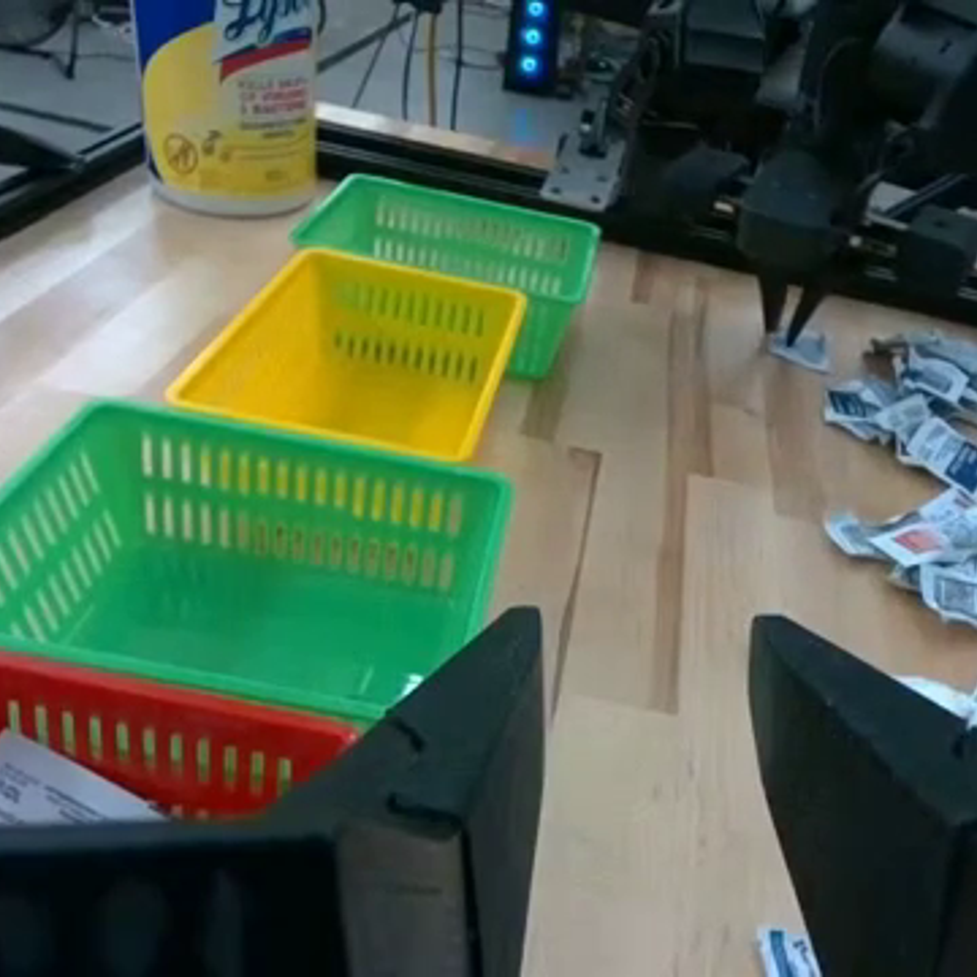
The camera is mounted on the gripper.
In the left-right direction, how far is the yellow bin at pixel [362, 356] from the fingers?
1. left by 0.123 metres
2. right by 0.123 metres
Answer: 1
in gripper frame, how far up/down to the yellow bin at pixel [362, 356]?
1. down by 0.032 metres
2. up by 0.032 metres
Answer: 1
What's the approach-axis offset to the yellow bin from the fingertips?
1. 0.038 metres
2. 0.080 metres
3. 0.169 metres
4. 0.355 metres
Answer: 4
